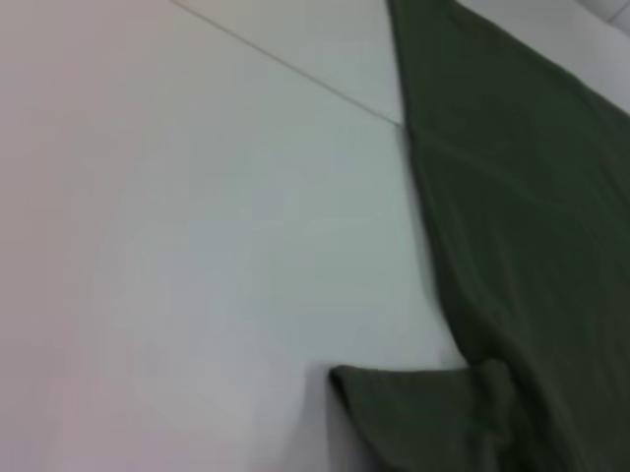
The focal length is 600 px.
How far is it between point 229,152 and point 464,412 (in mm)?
164

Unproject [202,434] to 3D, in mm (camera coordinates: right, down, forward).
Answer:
(-36, 65, 203)

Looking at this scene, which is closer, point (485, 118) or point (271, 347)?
point (271, 347)

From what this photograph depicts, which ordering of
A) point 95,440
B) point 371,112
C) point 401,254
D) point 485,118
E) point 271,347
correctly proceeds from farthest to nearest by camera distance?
point 485,118 → point 371,112 → point 401,254 → point 271,347 → point 95,440

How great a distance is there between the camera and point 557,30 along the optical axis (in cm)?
73.8

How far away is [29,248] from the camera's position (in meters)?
0.208

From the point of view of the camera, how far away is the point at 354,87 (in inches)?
15.57

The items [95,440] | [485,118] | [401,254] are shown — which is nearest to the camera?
[95,440]

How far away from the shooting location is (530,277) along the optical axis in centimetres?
36.9

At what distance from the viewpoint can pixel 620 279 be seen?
0.433 metres

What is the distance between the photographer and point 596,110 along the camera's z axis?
610mm

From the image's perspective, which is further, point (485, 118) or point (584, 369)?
point (485, 118)

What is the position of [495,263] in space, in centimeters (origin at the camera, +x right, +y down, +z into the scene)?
(11.1, 1.4, 35.6)

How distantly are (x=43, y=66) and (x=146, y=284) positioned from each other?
112mm

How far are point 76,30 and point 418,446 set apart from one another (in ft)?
0.794

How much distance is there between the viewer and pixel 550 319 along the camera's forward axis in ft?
1.159

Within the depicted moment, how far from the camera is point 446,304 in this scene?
31.5 cm

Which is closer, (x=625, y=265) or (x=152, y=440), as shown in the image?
(x=152, y=440)

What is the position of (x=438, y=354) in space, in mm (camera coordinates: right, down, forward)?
(63, 55, 290)

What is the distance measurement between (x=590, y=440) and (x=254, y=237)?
0.638ft

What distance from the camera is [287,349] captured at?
243 millimetres

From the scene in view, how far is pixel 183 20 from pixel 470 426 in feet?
0.848

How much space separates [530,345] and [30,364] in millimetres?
246
